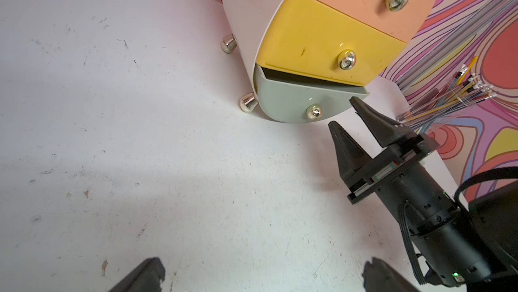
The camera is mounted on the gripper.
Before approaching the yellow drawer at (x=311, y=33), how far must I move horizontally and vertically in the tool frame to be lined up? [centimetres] Right: 5.0 cm, up: 8.5 cm.
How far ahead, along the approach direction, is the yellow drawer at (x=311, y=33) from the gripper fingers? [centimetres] Approximately 18.5 cm.
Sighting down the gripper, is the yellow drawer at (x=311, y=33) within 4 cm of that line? No.
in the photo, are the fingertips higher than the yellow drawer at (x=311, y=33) No.
